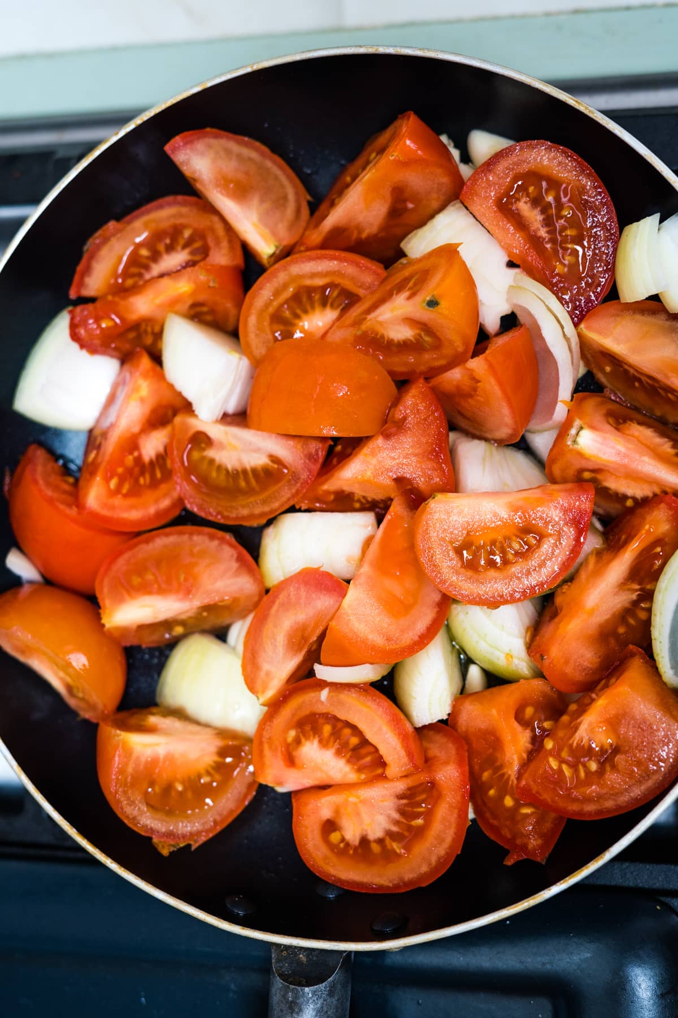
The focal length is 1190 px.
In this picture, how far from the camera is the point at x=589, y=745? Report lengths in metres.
0.344 meters
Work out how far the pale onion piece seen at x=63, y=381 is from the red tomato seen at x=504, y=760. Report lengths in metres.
0.186 meters
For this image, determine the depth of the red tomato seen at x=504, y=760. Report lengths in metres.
0.357 meters
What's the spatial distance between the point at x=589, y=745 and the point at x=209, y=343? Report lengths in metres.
0.168 meters
